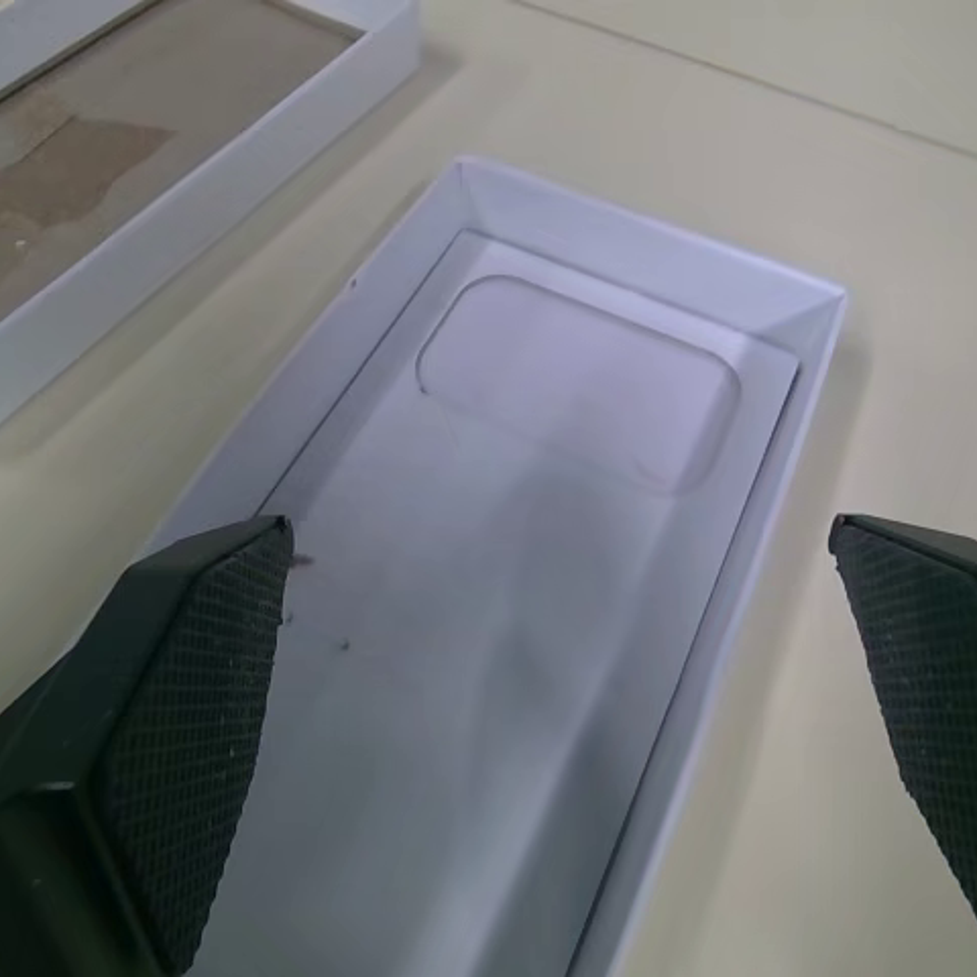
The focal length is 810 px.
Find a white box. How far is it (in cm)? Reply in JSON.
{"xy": [528, 442], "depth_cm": 19.3}
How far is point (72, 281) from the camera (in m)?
0.19
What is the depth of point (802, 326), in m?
0.20
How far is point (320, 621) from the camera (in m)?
0.17
